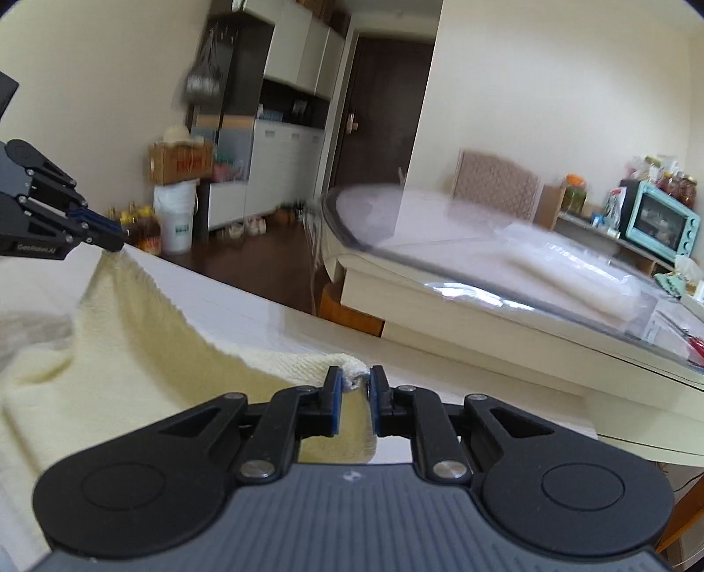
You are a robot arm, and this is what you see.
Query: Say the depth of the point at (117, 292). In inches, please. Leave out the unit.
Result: 8.8
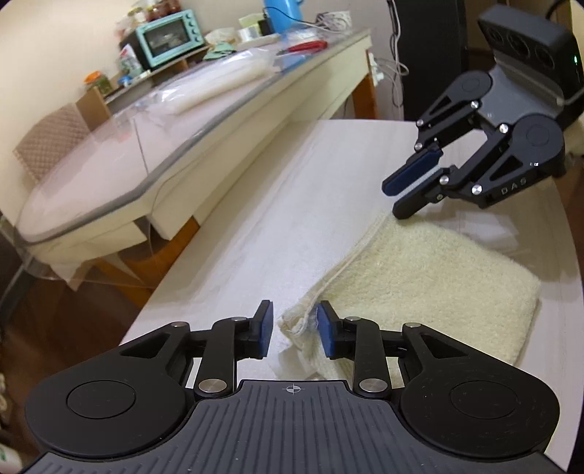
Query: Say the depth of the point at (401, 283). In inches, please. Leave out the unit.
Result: 6.7
